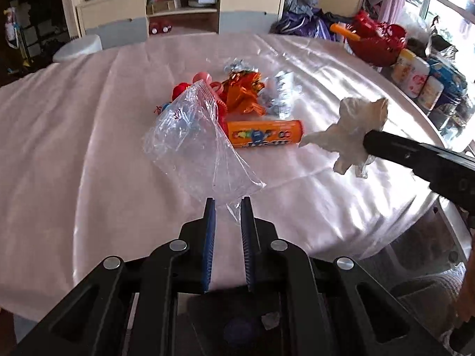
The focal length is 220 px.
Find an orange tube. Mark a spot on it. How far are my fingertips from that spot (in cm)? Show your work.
Where the fingertips would meet: at (229, 206), depth ≈ 13.1 cm
Orange tube: at (245, 134), depth ≈ 22.0 cm
Forward = object depth − fingertip depth = 22.0 − 13.1 = 8.9 cm
Right of the fingertips ≈ 1.6 cm
Down from the fingertips ≈ -5.1 cm
Distance = √(forward² + right² + down²) = √(8.9² + 1.6² + (-5.1)²) = 10.4 cm
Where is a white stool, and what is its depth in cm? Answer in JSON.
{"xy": [87, 45], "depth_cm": 90.3}
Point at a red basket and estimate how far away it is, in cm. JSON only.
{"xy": [379, 46], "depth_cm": 42.8}
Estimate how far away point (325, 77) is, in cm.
37.7
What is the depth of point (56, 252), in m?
0.132
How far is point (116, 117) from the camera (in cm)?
25.6
